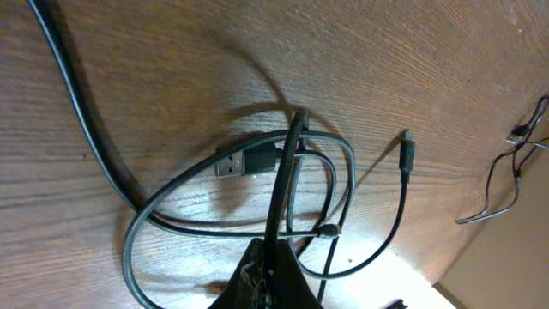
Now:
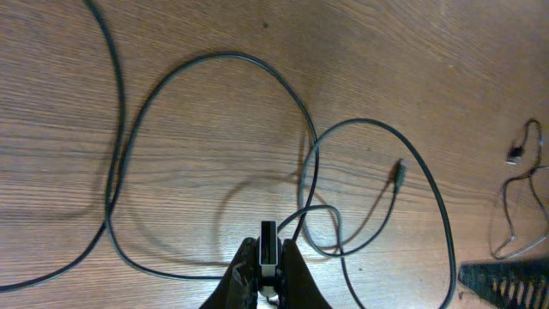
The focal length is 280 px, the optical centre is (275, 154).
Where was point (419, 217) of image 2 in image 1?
[418, 203]
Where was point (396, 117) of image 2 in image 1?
[441, 99]
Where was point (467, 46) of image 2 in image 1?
[547, 2]
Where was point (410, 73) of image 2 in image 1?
[478, 39]
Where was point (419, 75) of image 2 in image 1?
[485, 42]
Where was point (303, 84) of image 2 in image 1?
[352, 53]
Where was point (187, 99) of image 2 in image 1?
[150, 83]
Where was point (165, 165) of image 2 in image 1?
[110, 200]
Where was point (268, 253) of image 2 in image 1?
on the gripper
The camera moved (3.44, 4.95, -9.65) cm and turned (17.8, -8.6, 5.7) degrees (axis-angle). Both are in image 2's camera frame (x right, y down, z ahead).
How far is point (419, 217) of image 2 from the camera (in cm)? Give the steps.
Match in image 1: (418, 203)
Lens distortion: small
Corrected for the turn = (418, 203) rotated by (-17.8, 8.6, -5.7) degrees = (507, 291)
Shift in x = 507 − 419 = 88 px
Pixels from centre = 507 − 275 = 232 px
Depth = (focal length × move right − pixels from centre × move ahead) ÷ shift = (280 × 3.44 − 232 × (-9.65)) ÷ 88 = (963.2 − (-2238.8)) ÷ 88 = 3202 ÷ 88 = 36.4 cm
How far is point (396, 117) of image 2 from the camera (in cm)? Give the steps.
Match in image 1: (441, 99)
Lens distortion: small
Corrected for the turn = (441, 99) rotated by (-17.8, 8.6, -5.7) degrees = (496, 166)
Shift in x = 496 − 396 = 100 px
Pixels from centre = 496 − 275 = 221 px
Depth = (focal length × move right − pixels from centre × move ahead) ÷ shift = (280 × 3.44 − 221 × (-9.65)) ÷ 100 = (963.2 − (-2132.65)) ÷ 100 = 3095.85 ÷ 100 = 31.0 cm
